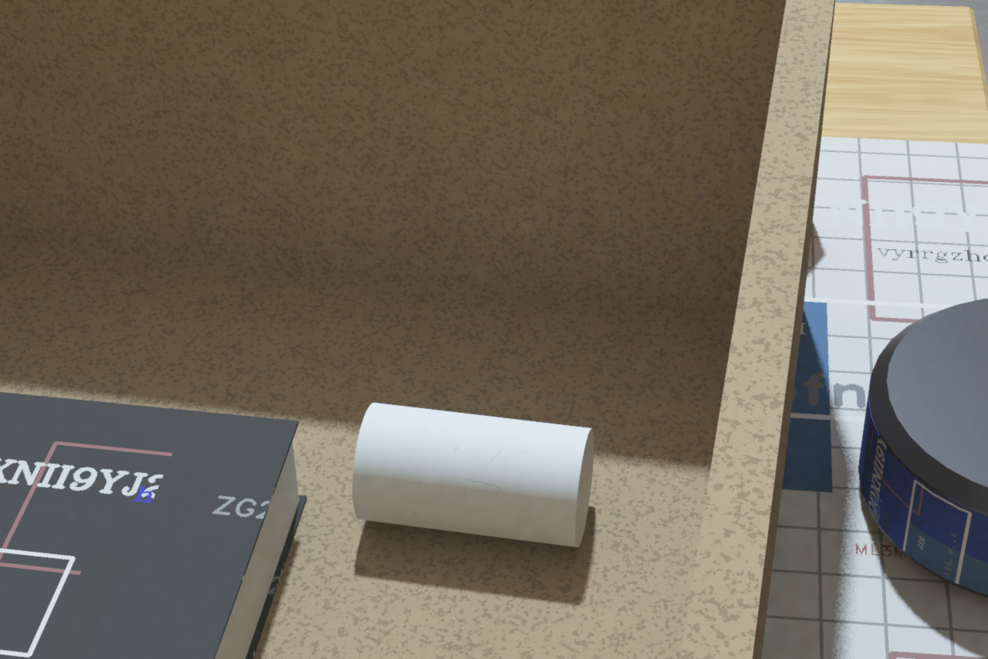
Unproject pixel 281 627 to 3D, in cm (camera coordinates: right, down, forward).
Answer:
(-5.1, 7.2, 46.9)

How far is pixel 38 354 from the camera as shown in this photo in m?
0.549

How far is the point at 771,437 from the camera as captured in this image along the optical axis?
1.134ft

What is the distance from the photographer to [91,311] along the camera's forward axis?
1.850 ft

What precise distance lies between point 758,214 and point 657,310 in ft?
0.536

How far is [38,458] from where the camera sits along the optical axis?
1.565ft

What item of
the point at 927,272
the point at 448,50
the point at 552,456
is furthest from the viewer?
the point at 927,272

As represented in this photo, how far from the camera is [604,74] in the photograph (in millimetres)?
513

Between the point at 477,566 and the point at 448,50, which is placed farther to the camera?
the point at 448,50

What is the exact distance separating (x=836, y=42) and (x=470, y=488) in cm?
27.6

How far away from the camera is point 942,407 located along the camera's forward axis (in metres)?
0.477

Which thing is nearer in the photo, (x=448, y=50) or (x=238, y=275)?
(x=448, y=50)

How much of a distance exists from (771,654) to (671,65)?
0.154 meters

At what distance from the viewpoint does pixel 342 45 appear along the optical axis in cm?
52.3

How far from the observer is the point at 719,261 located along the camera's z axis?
0.545 m

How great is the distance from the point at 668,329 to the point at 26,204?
0.194m

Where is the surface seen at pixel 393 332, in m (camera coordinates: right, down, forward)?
(-0.029, 0.001, 0.554)

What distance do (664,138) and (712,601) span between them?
22.7cm

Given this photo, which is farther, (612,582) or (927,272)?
(927,272)

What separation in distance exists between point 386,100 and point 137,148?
7.9 cm

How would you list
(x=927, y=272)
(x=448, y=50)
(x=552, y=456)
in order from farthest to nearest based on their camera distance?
(x=927, y=272)
(x=448, y=50)
(x=552, y=456)

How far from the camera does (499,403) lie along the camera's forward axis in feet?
1.737

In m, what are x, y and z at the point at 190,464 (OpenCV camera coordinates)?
(-0.074, 0.033, 0.474)
